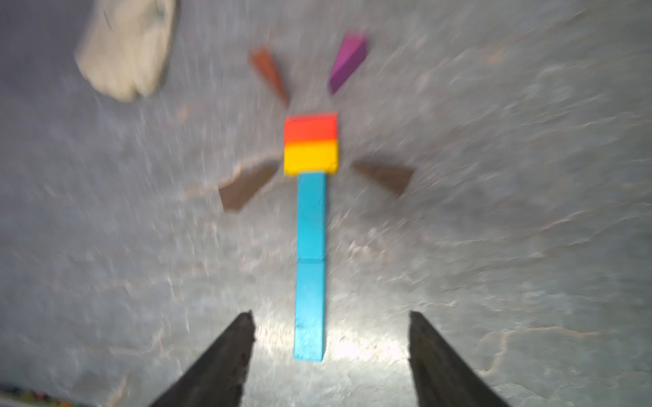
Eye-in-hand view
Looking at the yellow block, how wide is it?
3.3 cm
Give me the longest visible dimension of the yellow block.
6.1 cm
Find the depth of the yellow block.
25.7 cm
